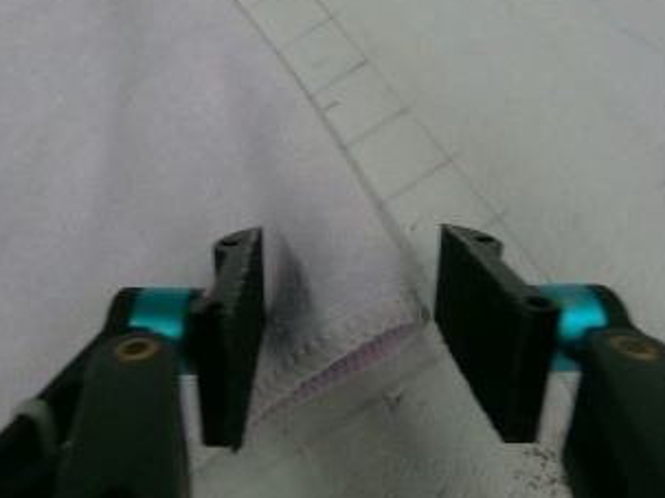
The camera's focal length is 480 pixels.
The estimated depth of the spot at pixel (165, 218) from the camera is 12.8 centimetres.
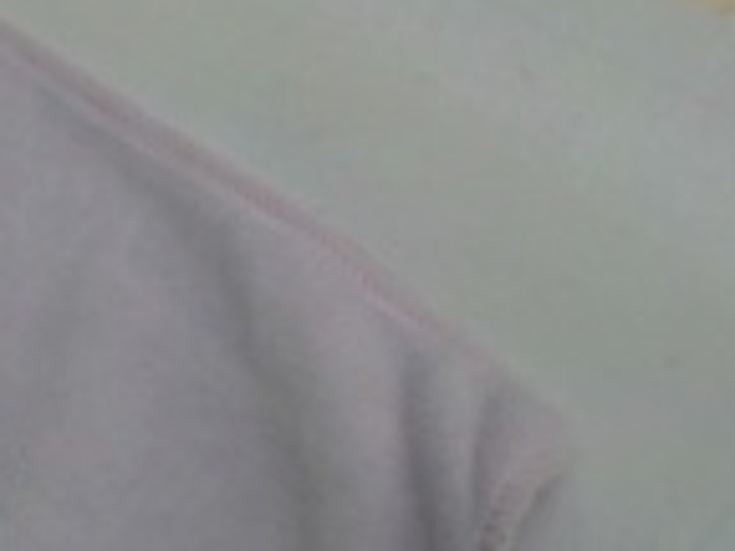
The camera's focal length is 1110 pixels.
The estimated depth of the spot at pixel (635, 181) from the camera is 23.4 centimetres.
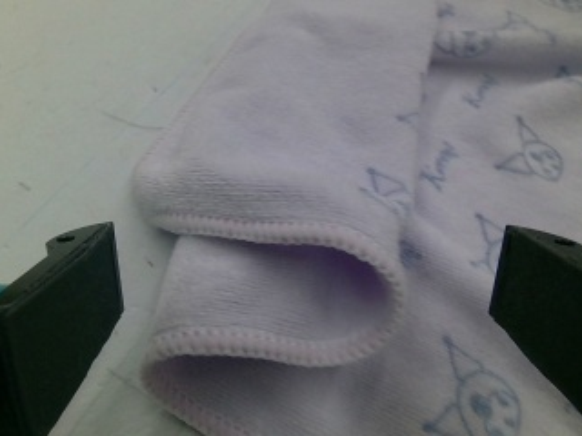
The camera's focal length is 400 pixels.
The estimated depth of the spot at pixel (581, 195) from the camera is 15.4 centimetres.
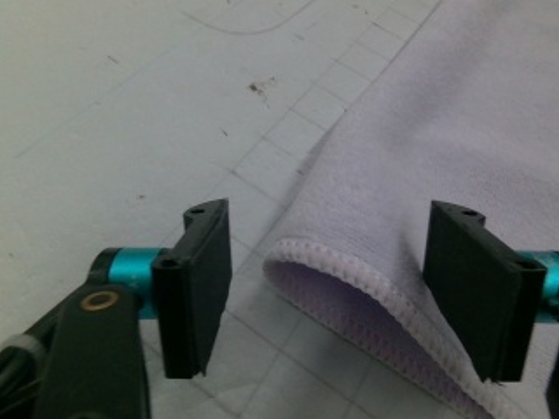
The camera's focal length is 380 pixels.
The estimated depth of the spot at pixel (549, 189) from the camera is 13.5 centimetres.
